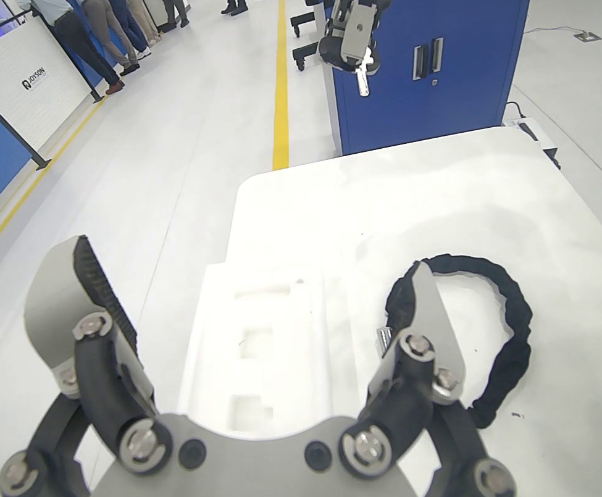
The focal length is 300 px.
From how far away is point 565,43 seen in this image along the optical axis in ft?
6.234

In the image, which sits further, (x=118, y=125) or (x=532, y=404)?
(x=118, y=125)

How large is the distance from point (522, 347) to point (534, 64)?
2.224 m

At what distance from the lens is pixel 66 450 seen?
6.5 centimetres

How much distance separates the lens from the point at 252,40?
3.307 m

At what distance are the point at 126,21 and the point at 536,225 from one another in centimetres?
540.2

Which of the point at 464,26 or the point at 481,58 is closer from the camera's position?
the point at 464,26

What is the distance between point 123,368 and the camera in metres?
0.074

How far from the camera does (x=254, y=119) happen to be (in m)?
2.162

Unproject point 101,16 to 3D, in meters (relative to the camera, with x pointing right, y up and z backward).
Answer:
(-2.531, 2.999, -3.290)

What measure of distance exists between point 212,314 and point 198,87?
10.154 ft

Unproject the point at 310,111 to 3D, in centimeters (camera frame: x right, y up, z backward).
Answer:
(6.5, 94.5, -204.4)

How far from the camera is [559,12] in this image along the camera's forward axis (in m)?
2.167

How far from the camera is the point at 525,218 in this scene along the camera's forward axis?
494 millimetres

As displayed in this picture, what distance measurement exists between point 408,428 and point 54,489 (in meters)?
0.081

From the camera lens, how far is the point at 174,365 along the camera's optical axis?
1.102 meters

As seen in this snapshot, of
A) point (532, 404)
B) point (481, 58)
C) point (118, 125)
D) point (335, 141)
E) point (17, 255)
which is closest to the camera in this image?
point (532, 404)
